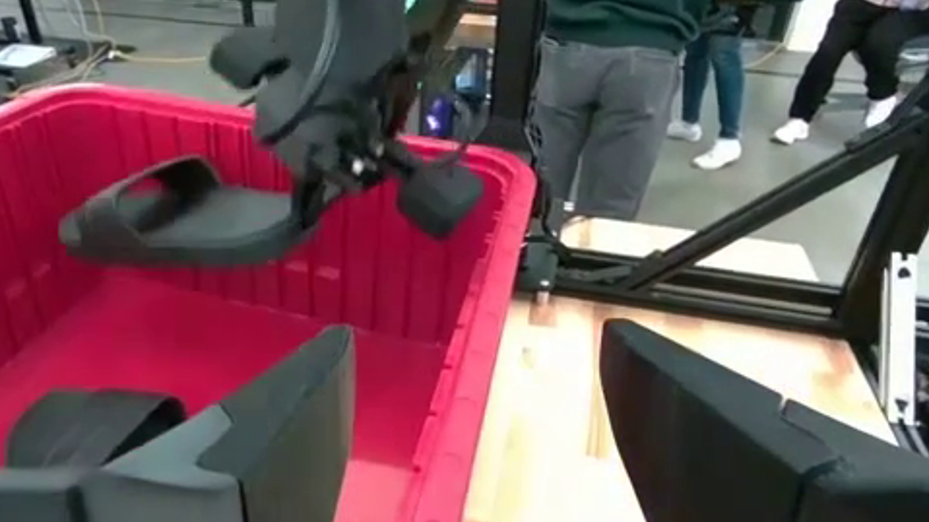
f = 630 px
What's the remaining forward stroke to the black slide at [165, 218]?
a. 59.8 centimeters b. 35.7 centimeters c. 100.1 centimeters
b.
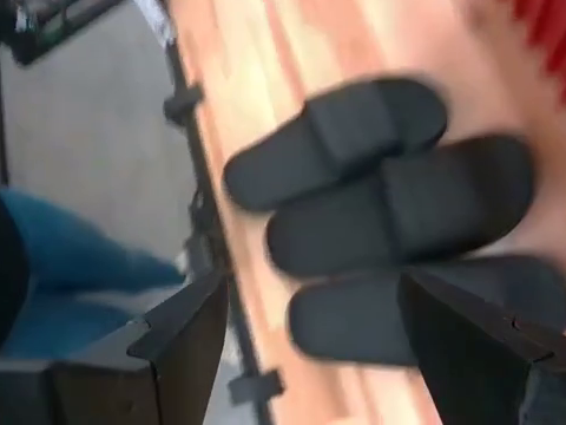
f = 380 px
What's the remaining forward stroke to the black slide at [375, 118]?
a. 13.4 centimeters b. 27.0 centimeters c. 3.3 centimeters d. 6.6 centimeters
b.
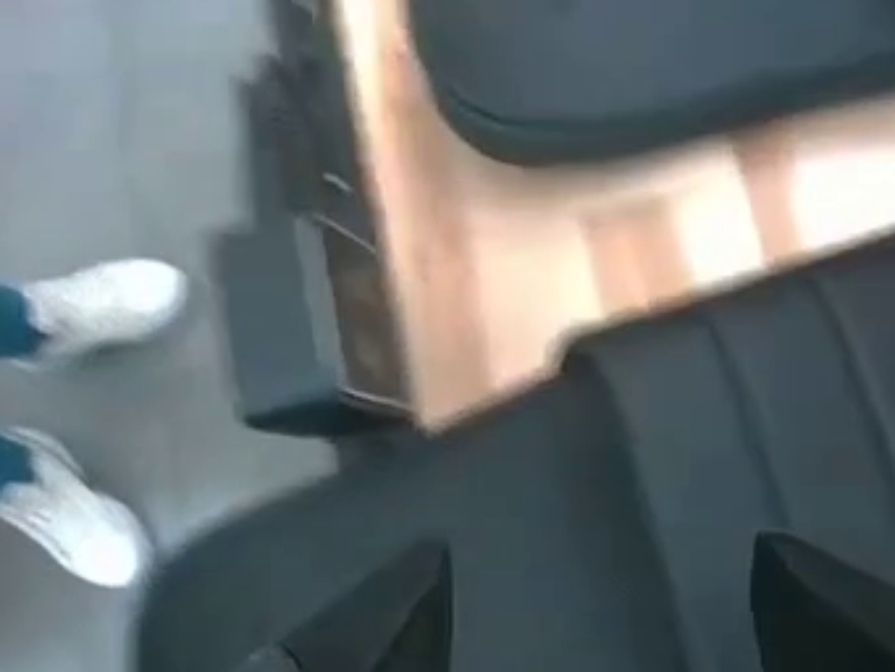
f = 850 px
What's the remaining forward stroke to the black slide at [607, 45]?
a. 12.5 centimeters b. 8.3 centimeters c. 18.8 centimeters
a.
